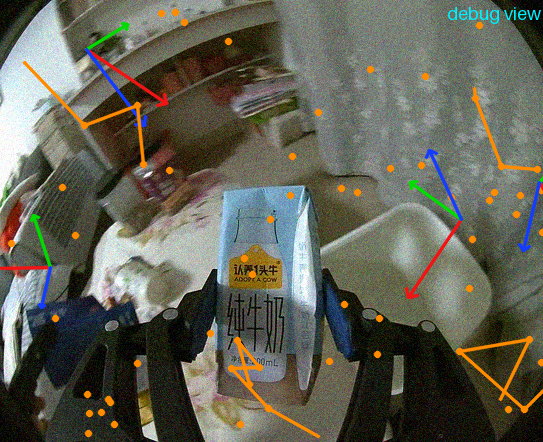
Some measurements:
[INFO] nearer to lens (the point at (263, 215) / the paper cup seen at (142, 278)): point at (263, 215)
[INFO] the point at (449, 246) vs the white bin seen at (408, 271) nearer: point at (449, 246)
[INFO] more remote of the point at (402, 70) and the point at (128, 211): point at (128, 211)
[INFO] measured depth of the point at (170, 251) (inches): 15
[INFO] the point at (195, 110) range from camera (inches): 43
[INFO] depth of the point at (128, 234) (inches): 18
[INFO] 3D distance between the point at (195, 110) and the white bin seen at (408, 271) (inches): 51
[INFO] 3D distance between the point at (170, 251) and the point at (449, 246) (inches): 19
